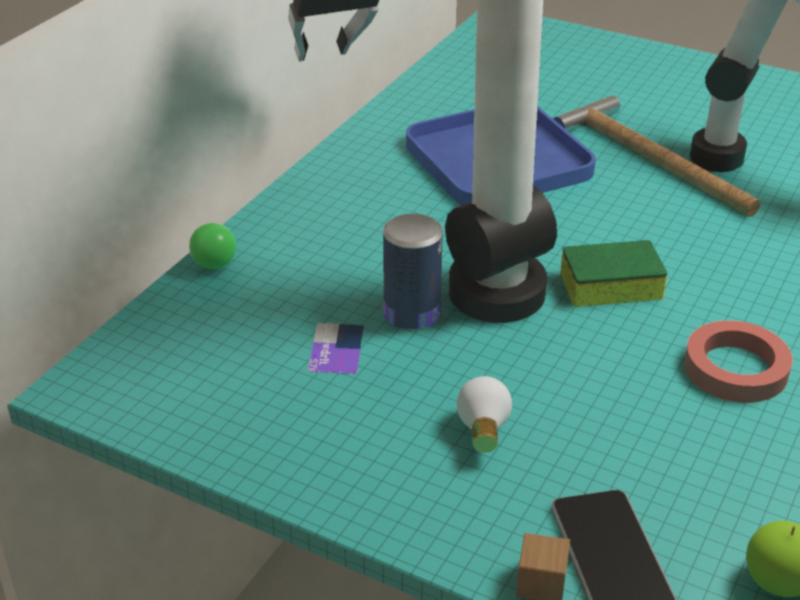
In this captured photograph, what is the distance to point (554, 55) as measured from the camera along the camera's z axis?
1977mm

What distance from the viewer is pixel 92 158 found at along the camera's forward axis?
141.0cm

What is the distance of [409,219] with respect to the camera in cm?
137.2

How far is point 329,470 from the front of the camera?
123.0cm

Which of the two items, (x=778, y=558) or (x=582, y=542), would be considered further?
(x=582, y=542)

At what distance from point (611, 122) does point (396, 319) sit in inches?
21.16

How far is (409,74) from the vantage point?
6.309ft

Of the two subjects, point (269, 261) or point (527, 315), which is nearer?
point (527, 315)

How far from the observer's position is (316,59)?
1798 mm

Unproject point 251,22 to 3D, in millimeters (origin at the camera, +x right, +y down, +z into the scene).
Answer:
(-195, -364, 1619)

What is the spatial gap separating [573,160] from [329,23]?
0.413 metres

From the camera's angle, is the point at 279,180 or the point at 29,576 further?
the point at 279,180

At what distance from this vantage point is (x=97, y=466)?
1.602m

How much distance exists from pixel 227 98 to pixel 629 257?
0.566 metres

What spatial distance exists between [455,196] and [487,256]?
0.921 feet

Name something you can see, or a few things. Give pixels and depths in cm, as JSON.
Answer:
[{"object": "ball", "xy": [212, 246], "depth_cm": 146.6}, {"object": "card", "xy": [336, 348], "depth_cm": 138.2}]

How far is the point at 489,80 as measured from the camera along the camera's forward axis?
1.270m

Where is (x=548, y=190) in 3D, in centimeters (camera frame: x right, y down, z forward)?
(19.8, -14.6, 164.8)
